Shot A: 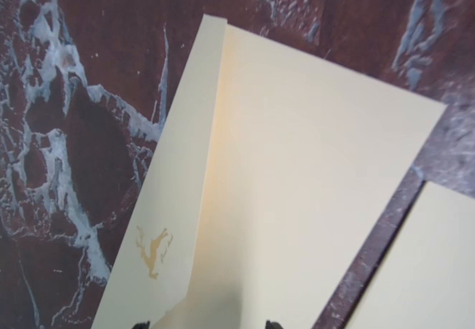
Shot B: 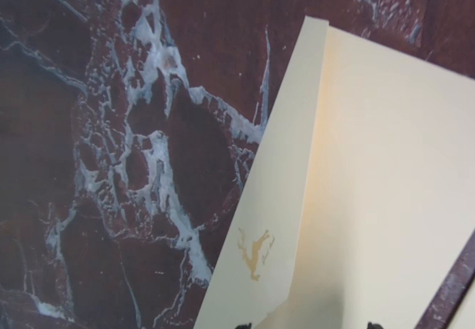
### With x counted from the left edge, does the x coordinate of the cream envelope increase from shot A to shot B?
yes

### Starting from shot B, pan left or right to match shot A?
right

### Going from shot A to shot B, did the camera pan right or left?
left

